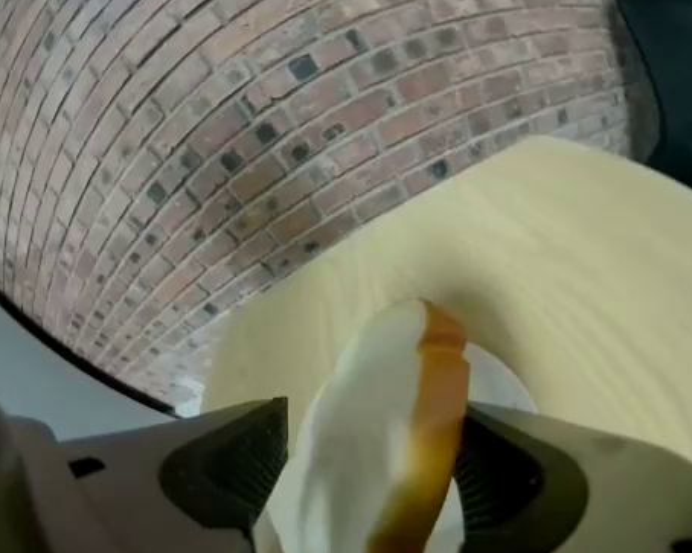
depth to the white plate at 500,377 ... 4.2 in
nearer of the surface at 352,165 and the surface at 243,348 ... The surface at 243,348
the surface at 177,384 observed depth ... 33.4 in
